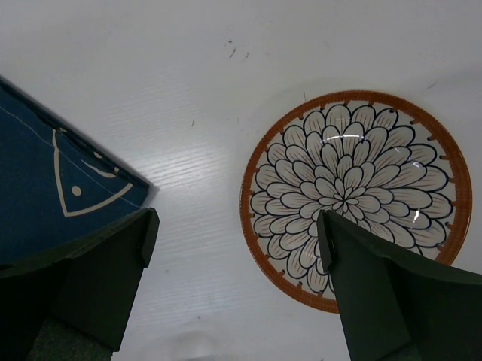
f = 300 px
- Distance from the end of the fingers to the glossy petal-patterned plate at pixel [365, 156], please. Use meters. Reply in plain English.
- About 0.19 m straight-line.
